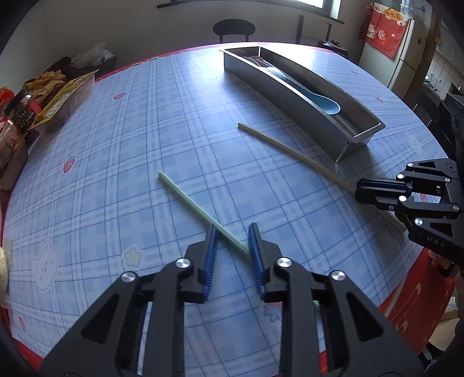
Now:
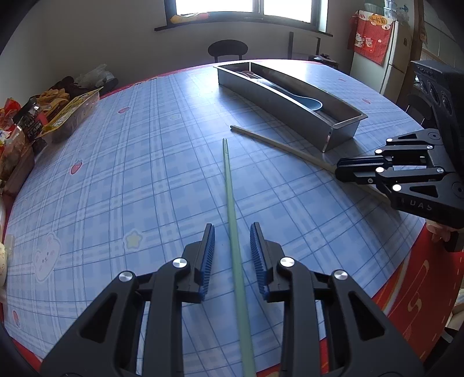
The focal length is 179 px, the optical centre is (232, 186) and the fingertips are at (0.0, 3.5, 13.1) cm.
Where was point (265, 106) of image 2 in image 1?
[275, 101]
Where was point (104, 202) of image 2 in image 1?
[99, 211]
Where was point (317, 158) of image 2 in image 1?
[330, 170]
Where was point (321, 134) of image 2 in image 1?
[337, 144]
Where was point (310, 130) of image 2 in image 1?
[325, 137]
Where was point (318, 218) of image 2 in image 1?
[324, 241]
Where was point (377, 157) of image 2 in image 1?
[399, 183]
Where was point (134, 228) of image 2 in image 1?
[133, 244]
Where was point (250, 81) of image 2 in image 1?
[259, 70]
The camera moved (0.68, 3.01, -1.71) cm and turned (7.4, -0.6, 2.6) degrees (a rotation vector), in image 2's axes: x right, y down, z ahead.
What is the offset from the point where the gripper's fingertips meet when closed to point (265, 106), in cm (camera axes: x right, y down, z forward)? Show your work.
Match in image 1: (275, 101)
Lens distortion: too large to triangulate
Depth ≈ 24.4 cm
Right of the camera ≈ 4.9 cm
Down from the camera ≈ -11.8 cm
From the fingertips = (right, down, depth) − fingertips = (4.9, -11.8, 24.4) − (0.0, 3.5, 13.1) = (4.9, -15.3, 11.3) cm
Between the fingers? no
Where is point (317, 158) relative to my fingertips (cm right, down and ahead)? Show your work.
Match in image 1: (330, 170)
Lens distortion: noticeable, but triangulation still works here
Without the rotation = (330, 170) rotated by (-7.4, 0.6, -2.6) degrees = (332, 189)
Shift in y = 189 − 158 = 31 px
Pixels from centre = 189 − 186 = 3 px
Depth = (focal length × move down − pixels from centre × move ahead) / shift = (179 × 3.01 − 3 × (-1.71)) / 31 = (538.79 − (-5.13)) / 31 = 543.92 / 31 = 17.5 cm
Right of the camera ≈ 9.2 cm
Down from the camera ≈ -3.0 cm
From the fingertips = (right, down, depth) − fingertips = (9.2, -3.0, 17.5) − (0.0, 3.5, 13.1) = (9.2, -6.5, 4.4) cm
Between the fingers? no
